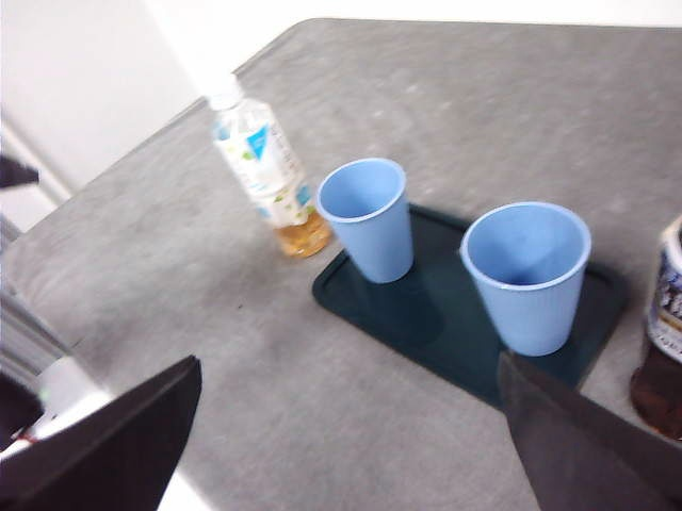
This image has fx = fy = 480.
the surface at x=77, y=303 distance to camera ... 24.0in
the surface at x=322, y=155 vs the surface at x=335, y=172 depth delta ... 8.5in
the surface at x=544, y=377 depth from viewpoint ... 4.2in
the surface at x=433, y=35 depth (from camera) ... 31.2in
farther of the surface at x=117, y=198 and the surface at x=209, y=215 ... The surface at x=117, y=198
